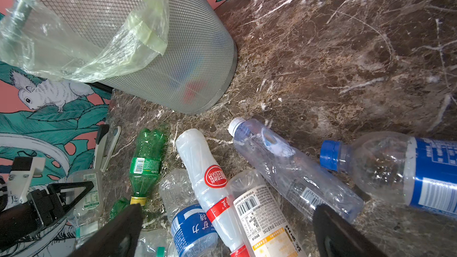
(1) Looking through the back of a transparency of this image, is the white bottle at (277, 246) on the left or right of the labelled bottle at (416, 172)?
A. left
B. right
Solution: B
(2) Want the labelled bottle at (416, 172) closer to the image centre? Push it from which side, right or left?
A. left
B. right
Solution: B
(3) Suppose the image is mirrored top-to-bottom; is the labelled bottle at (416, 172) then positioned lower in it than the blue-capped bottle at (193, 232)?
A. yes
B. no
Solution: A
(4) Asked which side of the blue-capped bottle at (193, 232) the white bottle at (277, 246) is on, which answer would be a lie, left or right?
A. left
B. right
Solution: A
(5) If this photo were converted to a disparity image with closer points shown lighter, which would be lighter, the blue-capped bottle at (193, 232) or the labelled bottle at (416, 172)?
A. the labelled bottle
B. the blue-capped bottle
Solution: A
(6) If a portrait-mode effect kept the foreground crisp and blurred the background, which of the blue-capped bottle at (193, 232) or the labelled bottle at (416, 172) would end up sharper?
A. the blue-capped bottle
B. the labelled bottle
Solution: B
